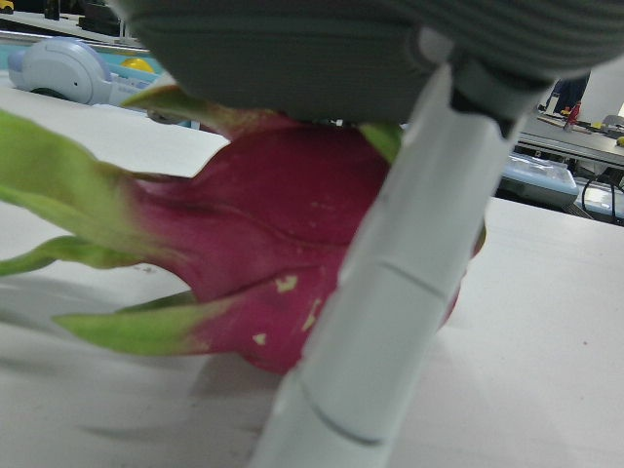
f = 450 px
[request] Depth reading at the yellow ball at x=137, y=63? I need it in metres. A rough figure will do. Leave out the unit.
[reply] 0.82
